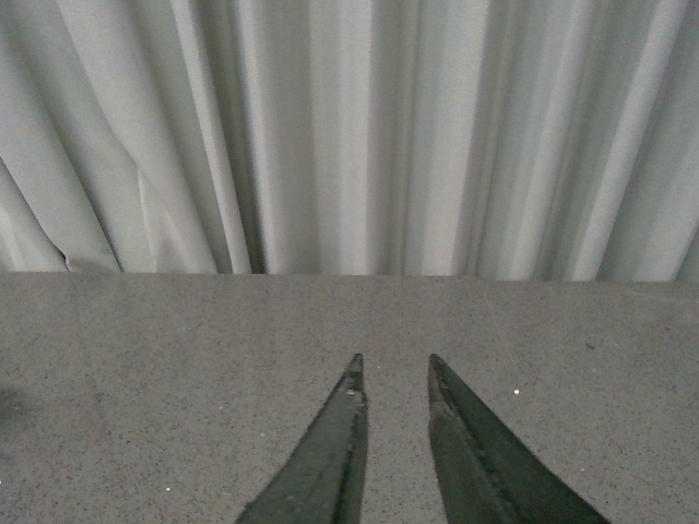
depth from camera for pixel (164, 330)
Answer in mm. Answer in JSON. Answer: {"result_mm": 558}
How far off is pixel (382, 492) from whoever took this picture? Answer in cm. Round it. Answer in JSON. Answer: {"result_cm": 37}
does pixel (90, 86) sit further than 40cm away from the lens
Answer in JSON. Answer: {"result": true}
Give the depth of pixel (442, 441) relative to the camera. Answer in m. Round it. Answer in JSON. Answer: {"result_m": 0.08}
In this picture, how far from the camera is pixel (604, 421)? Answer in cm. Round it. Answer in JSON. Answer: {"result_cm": 43}
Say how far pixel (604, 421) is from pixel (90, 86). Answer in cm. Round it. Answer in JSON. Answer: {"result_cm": 71}
